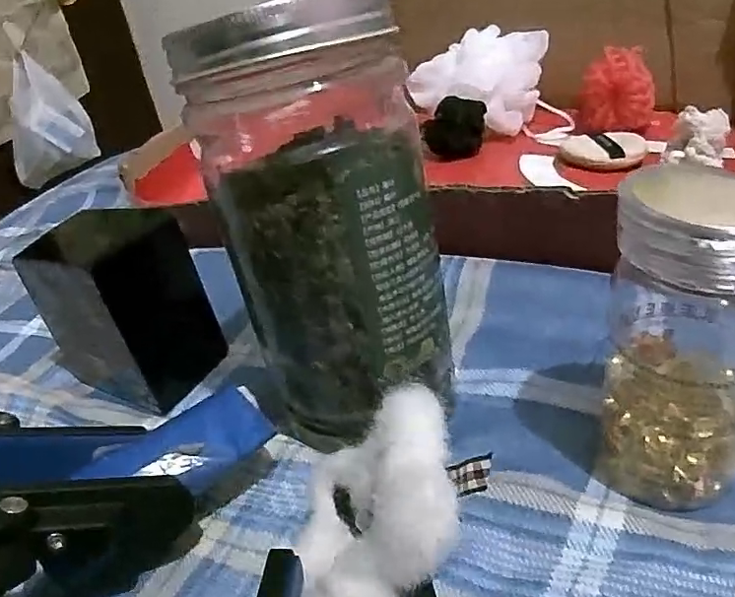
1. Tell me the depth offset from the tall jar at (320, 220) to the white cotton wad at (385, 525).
About -0.04 m.
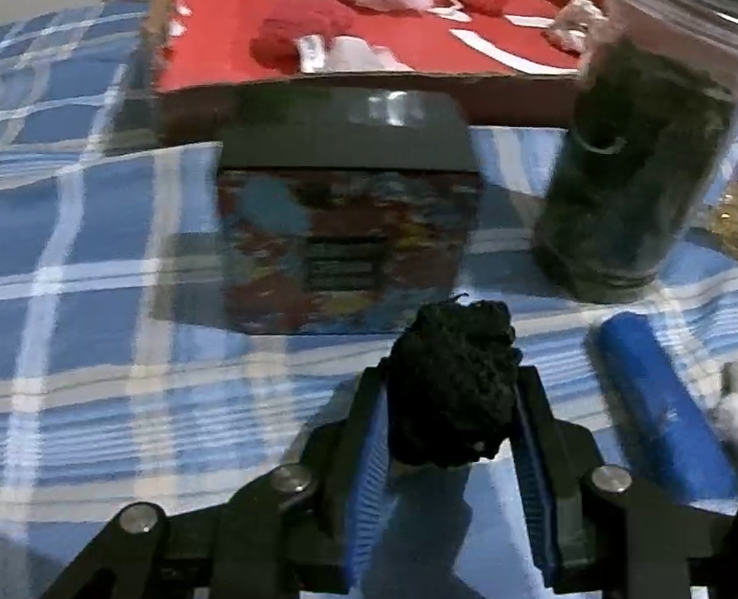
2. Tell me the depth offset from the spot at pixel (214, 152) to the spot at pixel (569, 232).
About -0.04 m.
